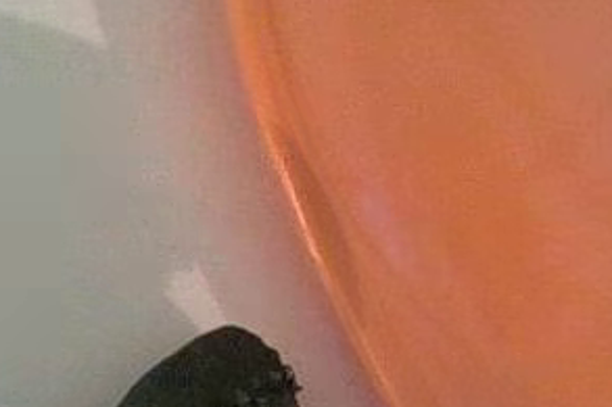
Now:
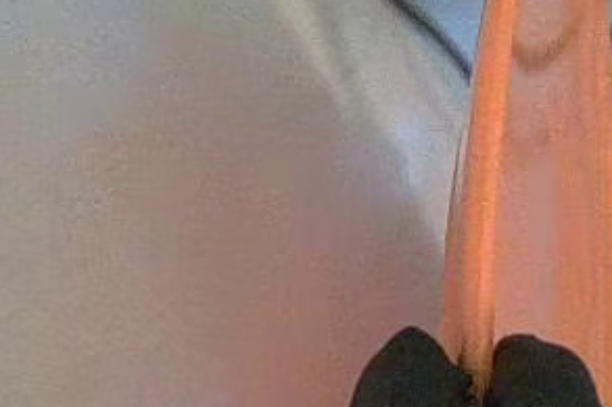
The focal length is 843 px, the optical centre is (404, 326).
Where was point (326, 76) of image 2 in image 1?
out of view
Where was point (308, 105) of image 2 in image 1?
out of view
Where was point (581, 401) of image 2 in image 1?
on the gripper
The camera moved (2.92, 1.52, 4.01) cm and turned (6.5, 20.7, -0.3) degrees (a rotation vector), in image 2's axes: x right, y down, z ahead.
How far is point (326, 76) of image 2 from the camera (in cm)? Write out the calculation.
Same point in image 1: out of view, so can't triangulate
Depth ≈ 30.7 cm
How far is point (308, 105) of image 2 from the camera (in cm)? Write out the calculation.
Same point in image 1: out of view, so can't triangulate
Depth ≈ 28.3 cm
